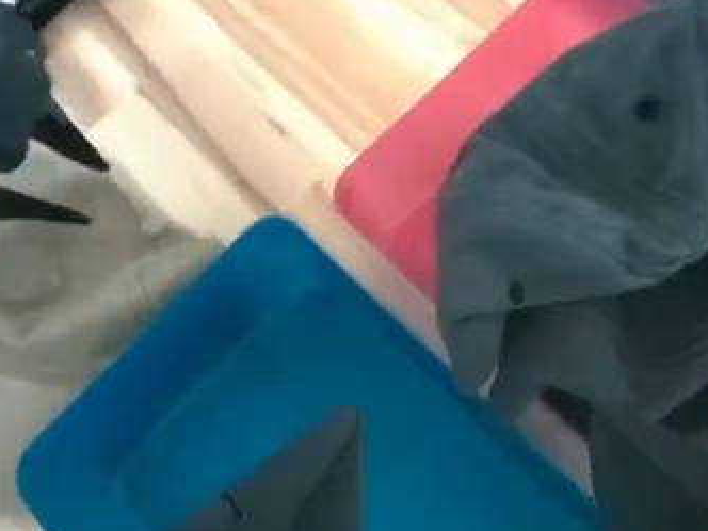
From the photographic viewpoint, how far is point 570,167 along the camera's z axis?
0.279 meters

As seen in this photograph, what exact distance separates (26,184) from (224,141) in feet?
0.395

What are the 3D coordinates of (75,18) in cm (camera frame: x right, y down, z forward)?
(-20.3, -18.1, 54.2)

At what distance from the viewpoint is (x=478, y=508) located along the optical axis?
1.110ft

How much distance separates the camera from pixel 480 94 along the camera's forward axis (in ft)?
1.213

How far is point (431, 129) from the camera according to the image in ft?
1.219

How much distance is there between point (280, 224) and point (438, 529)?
174mm

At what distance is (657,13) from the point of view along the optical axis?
266 mm

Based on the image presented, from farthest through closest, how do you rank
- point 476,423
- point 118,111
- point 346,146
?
point 118,111, point 346,146, point 476,423

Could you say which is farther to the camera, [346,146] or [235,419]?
[346,146]

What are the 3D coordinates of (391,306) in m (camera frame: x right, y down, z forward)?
(0.022, 0.023, 0.392)

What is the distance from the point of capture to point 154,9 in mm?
525

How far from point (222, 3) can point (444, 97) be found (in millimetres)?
224

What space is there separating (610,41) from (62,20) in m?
0.422

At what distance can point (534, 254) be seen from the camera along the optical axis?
243 mm

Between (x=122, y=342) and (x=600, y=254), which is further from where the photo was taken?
(x=122, y=342)

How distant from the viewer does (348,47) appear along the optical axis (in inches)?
18.39

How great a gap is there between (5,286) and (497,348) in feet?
0.981

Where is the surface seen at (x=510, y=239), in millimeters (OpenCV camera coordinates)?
(56, -9, 245)

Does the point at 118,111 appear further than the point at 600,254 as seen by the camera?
Yes

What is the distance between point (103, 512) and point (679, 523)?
1.168 ft

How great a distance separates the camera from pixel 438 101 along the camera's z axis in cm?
36.2

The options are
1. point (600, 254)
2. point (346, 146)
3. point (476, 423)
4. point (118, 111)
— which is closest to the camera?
point (600, 254)
